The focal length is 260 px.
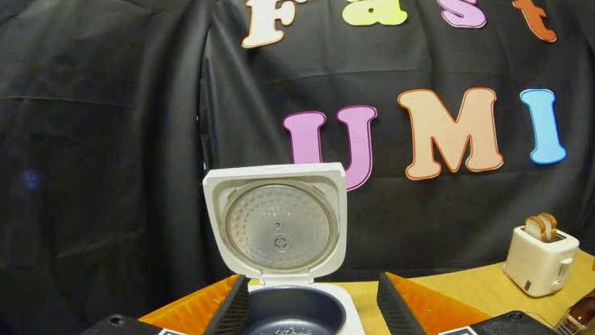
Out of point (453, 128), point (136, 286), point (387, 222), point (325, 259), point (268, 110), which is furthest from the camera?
point (268, 110)

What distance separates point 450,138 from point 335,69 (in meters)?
0.433

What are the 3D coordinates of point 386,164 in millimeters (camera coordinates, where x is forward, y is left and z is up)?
(711, -258, 10)

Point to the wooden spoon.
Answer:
[592,297]

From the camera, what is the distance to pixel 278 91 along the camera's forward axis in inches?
32.43

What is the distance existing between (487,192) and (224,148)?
2.824ft

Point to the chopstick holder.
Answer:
(572,325)

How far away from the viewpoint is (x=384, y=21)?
26.84 inches

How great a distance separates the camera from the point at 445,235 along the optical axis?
68.0 cm

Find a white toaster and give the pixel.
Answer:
(540, 258)

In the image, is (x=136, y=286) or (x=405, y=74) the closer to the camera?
(x=136, y=286)

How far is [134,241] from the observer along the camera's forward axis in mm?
545

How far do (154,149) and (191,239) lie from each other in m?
0.338

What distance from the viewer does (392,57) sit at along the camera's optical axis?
685 millimetres

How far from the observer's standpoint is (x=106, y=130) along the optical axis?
1.584 ft

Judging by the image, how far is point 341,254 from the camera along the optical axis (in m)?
0.421

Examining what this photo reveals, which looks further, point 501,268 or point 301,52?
point 301,52

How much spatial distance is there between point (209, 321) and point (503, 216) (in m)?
0.858

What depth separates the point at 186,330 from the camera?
0.254 ft

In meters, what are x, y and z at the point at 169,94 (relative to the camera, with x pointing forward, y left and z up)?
(0.709, 0.409, 0.261)
